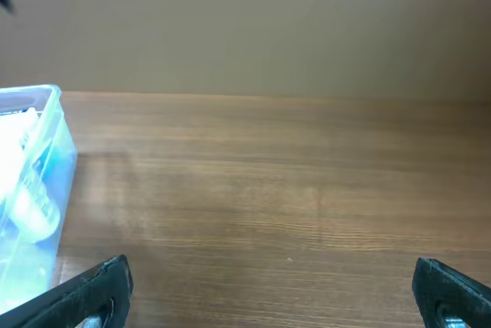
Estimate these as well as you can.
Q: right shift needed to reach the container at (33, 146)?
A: No.
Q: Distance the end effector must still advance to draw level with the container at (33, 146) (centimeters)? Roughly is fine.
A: 17 centimeters.
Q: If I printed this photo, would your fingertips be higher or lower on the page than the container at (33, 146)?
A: Lower.
